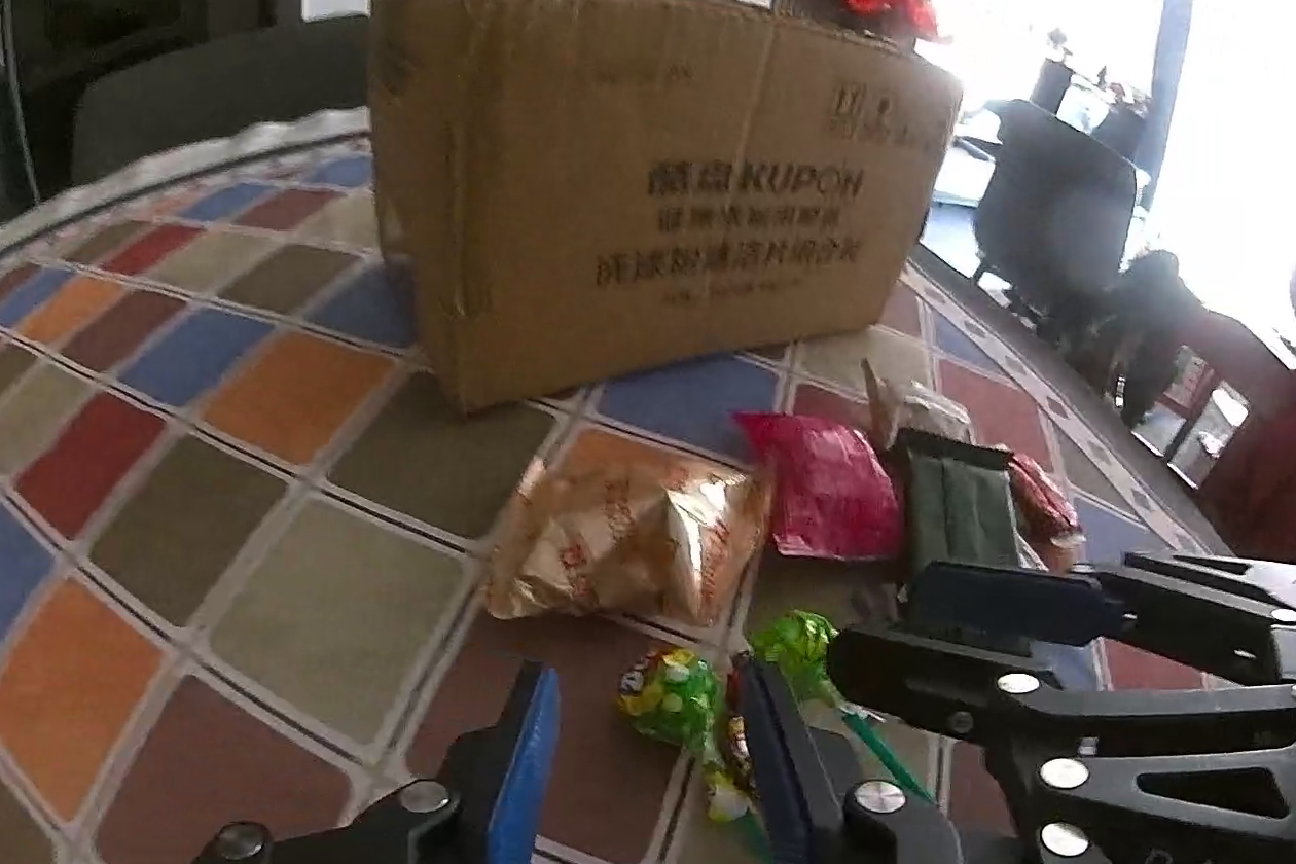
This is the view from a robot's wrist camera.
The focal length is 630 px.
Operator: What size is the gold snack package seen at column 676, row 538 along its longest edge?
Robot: I'd put the gold snack package seen at column 676, row 538 at 7.5 centimetres.
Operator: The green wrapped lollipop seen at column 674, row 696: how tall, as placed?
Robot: It stands 2.5 centimetres high.
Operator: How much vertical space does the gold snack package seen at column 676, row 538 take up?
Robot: I'd say 4.3 centimetres.
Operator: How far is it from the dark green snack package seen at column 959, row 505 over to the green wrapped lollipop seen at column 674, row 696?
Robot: About 12.5 centimetres.
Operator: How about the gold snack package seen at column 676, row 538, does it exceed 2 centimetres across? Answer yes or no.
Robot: Yes.
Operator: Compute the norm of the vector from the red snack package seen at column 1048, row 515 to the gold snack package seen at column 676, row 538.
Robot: Approximately 17.5 centimetres.
